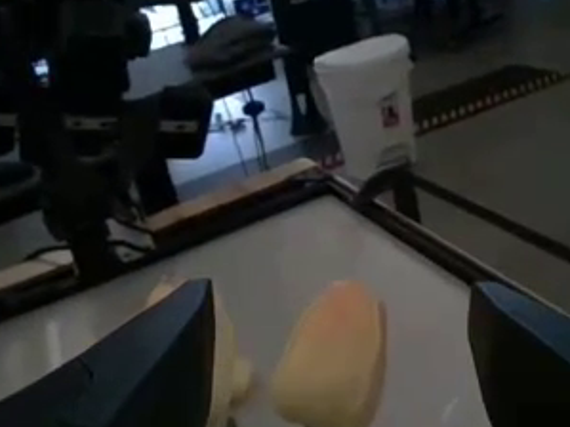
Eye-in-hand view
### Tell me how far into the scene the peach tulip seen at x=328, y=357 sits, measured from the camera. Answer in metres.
0.18 metres

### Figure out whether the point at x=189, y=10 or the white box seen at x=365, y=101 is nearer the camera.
the point at x=189, y=10

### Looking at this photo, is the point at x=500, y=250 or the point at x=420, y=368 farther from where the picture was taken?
the point at x=500, y=250

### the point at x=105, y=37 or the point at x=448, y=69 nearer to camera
the point at x=105, y=37

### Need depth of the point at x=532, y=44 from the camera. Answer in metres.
4.38 metres

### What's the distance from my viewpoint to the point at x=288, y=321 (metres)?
0.70 metres

